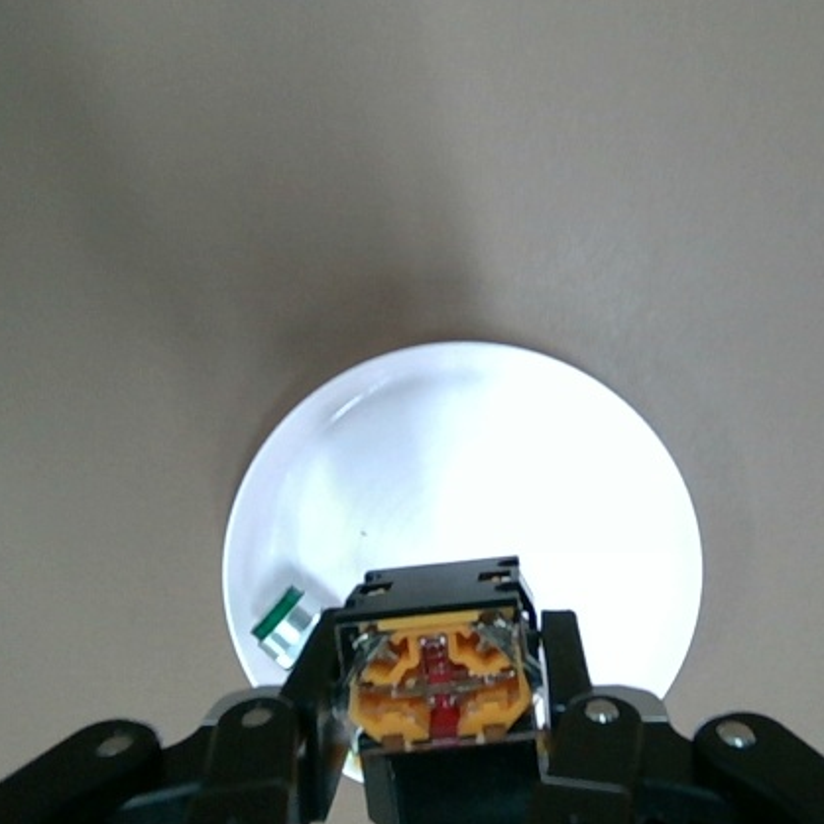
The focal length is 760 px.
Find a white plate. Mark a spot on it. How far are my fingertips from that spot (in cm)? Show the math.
Where the fingertips would meet: pixel (448, 647), depth ≈ 16.4 cm
White plate: pixel (447, 451), depth ≈ 29.8 cm
Forward = object depth - fingertip depth = 29.8 - 16.4 = 13.4 cm
Right of the fingertips ≈ -0.9 cm
Down from the fingertips ≈ -2.8 cm
Total distance = √(forward² + right² + down²) = √(13.4² + (-0.9)² + (-2.8)²) = 13.7 cm
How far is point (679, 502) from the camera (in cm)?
29.5
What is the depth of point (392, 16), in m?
0.285
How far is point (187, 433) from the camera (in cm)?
30.0
